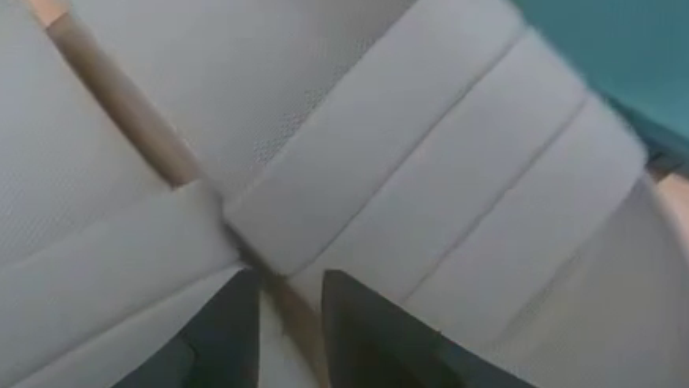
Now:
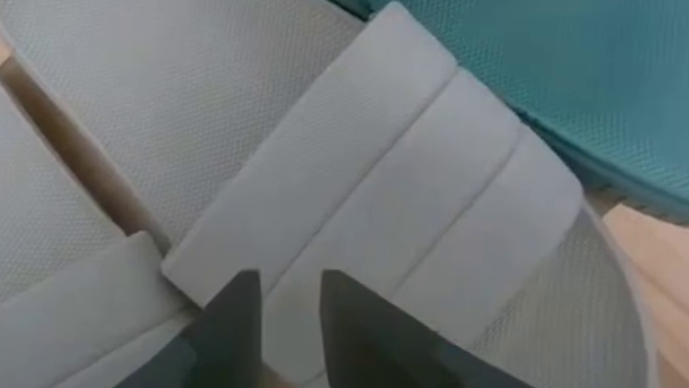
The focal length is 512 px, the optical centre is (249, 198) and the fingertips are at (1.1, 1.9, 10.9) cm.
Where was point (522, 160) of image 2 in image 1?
[584, 123]
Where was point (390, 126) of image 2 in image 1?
[454, 85]
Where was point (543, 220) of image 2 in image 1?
[597, 188]
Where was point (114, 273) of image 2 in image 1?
[163, 223]
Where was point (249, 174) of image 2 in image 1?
[307, 134]
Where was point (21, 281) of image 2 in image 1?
[67, 229]
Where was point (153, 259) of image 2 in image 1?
[209, 208]
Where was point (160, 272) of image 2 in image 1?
[220, 218]
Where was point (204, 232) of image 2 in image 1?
[259, 190]
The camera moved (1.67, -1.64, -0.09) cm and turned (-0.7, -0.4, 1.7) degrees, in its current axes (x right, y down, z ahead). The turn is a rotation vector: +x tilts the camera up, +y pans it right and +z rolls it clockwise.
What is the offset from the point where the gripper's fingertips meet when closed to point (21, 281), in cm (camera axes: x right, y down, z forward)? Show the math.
Match in image 1: (67, 229)
Lens distortion: small
Without the rotation = (67, 229) rotated by (0.7, 0.4, -1.7) degrees = (72, 228)
Shift in y = 228 − 281 = -53 px
Pixels from centre = 228 − 198 = 30 px
Depth = (focal length × move down − pixels from centre × move ahead) / shift = (512 × (-1.64) − 30 × (-0.09)) / (-53) = (-839.68 − (-2.7)) / (-53) = -836.98 / (-53) = 15.8 cm
Right of the camera = (x − centre x) × depth / focal length = (21 − 249) × 15.8 / 512 = -7.0 cm
Down from the camera = (y − centre y) × depth / focal length = (281 − 198) × 15.8 / 512 = 2.6 cm
Offset = (right, down, depth) − fingertips = (-7.0, 2.6, 15.8) − (1.1, 1.9, 10.9) = (-8.1, 0.7, 4.9) cm
Between the fingers? no
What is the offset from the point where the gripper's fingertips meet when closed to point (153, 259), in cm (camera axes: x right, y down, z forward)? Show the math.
Match in image 1: (209, 208)
Lens distortion: small
Without the rotation = (209, 208) rotated by (0.7, 0.4, -1.7) degrees = (213, 203)
Shift in x = 213 − 153 = 60 px
Pixels from centre = 213 − 249 = -36 px
Depth = (focal length × move right − pixels from centre × move ahead) / shift = (512 × 1.67 − (-36) × (-0.09)) / 60 = (855.04 − 3.24) / 60 = 851.8 / 60 = 14.2 cm
Right of the camera = (x − centre x) × depth / focal length = (153 − 249) × 14.2 / 512 = -2.7 cm
Down from the camera = (y − centre y) × depth / focal length = (259 − 198) × 14.2 / 512 = 1.7 cm
Offset = (right, down, depth) − fingertips = (-2.7, 1.7, 14.2) − (1.1, 1.9, 10.9) = (-3.8, -0.2, 3.3) cm
Between the fingers? no
